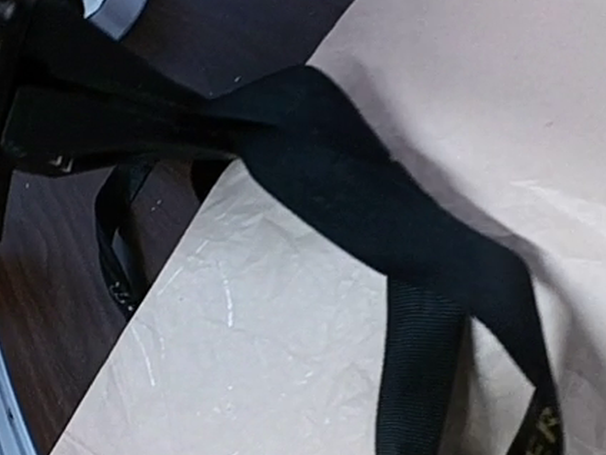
Query: Out of the spot at x=308, y=338 and the paper at x=595, y=109, which is closer in?
A: the spot at x=308, y=338
B: the paper at x=595, y=109
Result: B
Query: i need the depth for the spot at x=180, y=276
A: 34.1 cm
B: 9.8 cm
C: 18.3 cm
D: 63.5 cm
Result: C
Query: what is distance of the spot at x=548, y=352 to the camera
A: 2.3 cm
B: 11.2 cm
C: 5.1 cm
Result: B
Query: The spot at x=535, y=228 or the spot at x=405, y=136: which one is nearer the camera?
A: the spot at x=535, y=228
B: the spot at x=405, y=136
Result: A
Query: What's the depth to the spot at x=315, y=149?
A: 6.4 cm
B: 3.0 cm
C: 13.8 cm
Result: C
Query: Please report the distance between the lens and the spot at x=518, y=368.
A: 6.6 cm
B: 38.3 cm
C: 21.4 cm
D: 11.9 cm
Result: D
